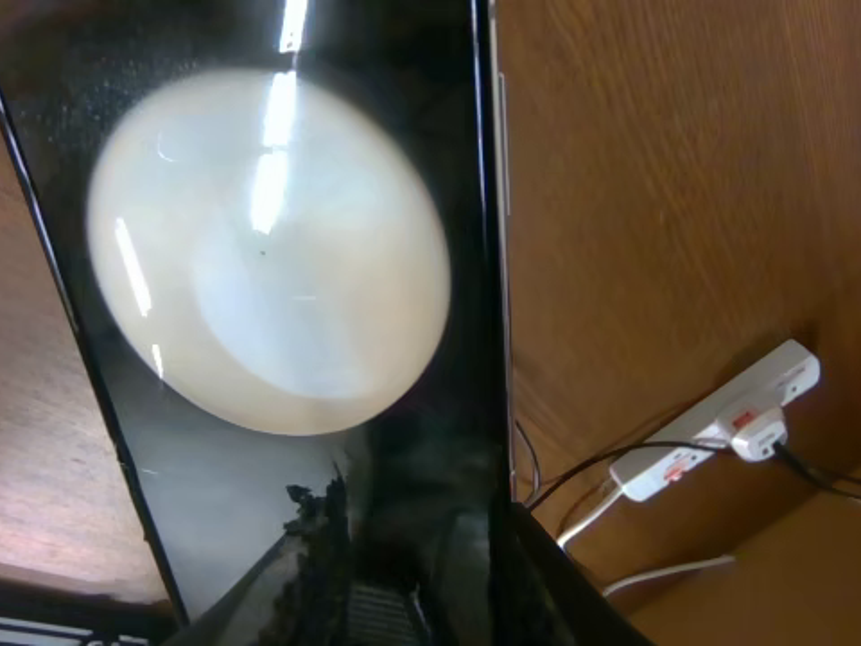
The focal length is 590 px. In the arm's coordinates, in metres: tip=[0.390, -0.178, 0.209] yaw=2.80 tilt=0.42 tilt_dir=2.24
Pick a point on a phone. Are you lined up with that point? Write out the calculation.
Phone: at (257, 142)
Where the gripper would land: (425, 530)
Error right in the picture: about -0.014 m
Error up in the picture: about 0.059 m
Picture right, in the arm's axes = (cos(yaw), sin(yaw)) = (cos(2.80), sin(2.80)) = (-0.942, 0.335)
Picture up, in the arm's axes = (-sin(yaw), cos(yaw)) = (-0.335, -0.942)
Move = error right * picture right + error up * picture up = -0.014 * (-0.942, 0.335) + 0.059 * (-0.335, -0.942) = (-0.007, -0.060) m
New position = tip + move = (0.390, -0.178) + (-0.007, -0.060) = (0.383, -0.238) m
Length of the move = sqrt((-0.007)^2 + (-0.060)^2) = 0.060 m
Lined up (within 0.02 m)? 0.060 >= 0.02, so no
